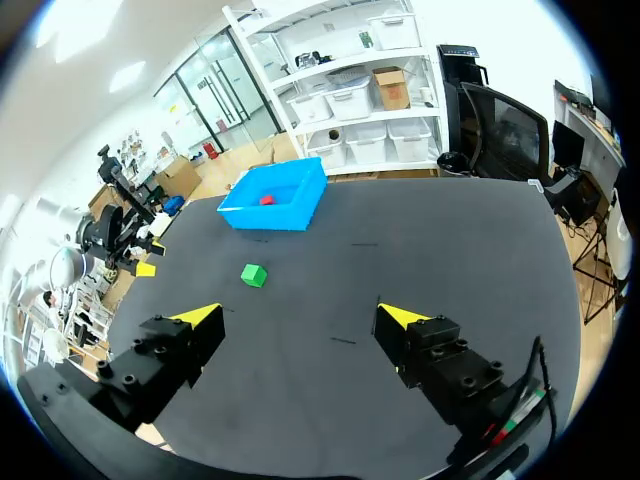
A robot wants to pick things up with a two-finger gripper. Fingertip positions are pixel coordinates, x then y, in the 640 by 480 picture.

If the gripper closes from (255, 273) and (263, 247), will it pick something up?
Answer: No

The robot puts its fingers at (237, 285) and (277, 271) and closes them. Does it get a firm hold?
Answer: Yes

